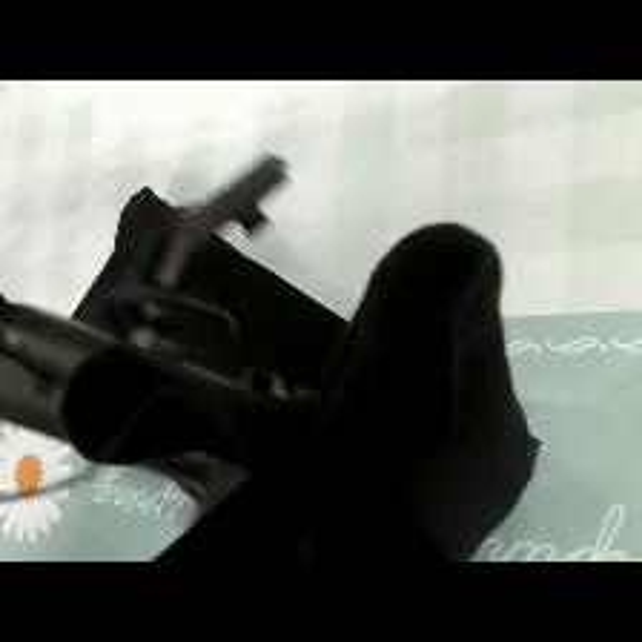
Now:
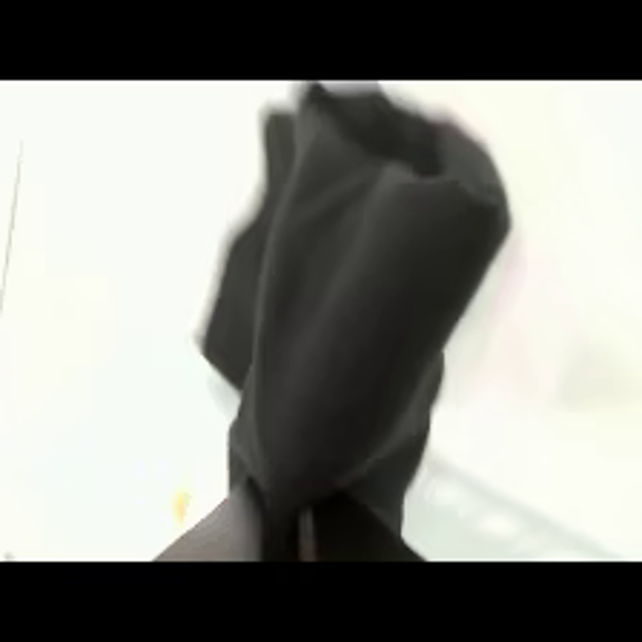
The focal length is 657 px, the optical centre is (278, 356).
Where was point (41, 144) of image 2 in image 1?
out of view
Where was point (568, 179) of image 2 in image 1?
[237, 126]
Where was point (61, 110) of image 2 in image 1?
out of view
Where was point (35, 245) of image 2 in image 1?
out of view
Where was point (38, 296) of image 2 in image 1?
out of view
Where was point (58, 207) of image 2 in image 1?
out of view
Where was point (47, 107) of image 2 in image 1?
out of view
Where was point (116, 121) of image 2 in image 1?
out of view
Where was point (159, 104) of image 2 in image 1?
out of view
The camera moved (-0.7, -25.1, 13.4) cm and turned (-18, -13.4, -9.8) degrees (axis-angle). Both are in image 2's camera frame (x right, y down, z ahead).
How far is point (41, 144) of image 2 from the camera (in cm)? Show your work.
Match in image 1: out of view, so can't triangulate
Depth ≈ 69.3 cm
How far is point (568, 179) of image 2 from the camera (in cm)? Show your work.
Match in image 1: (237, 126)
Lens distortion: small
With the camera's turn undone = (237, 126) rotated by (18, 13.4, 9.8) degrees = (469, -143)
Parallax in y = -143 - 179 = -322 px
Pixels from centre = -143 - 356 = -499 px
Depth = (focal length · move down - pixels from centre · move ahead) / parallax = (657 · (-25.1) - (-499) · 13.4) / (-322) = (-16490.7 - (-6686.6)) / (-322) = -9804.1 / (-322) = 30.4 cm
